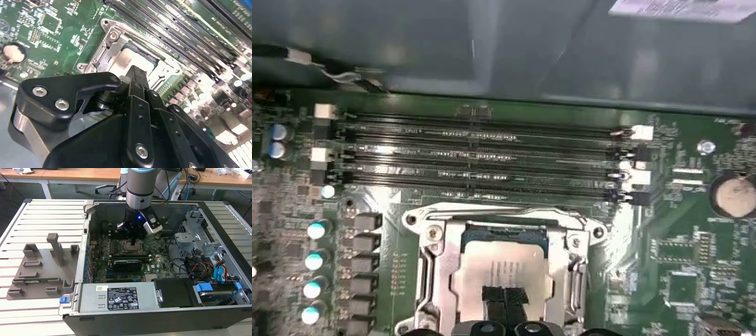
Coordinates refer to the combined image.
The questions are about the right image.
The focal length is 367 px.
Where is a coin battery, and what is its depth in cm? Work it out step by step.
Location: (735, 195)
Edge pixels: (723, 182), (751, 211)
Apparent size = sqrt((751 - 723)^2 + (211 - 182)^2) = 40 px
Actual size: about 2.0 cm
Distance = focal length * actual size / apparent size = 367 * 2.0 / 40 = 18.4 cm
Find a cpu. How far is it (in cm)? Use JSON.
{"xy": [499, 263], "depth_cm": 17.8}
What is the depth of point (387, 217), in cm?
18.6
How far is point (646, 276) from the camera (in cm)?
18.6
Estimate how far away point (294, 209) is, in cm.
18.7
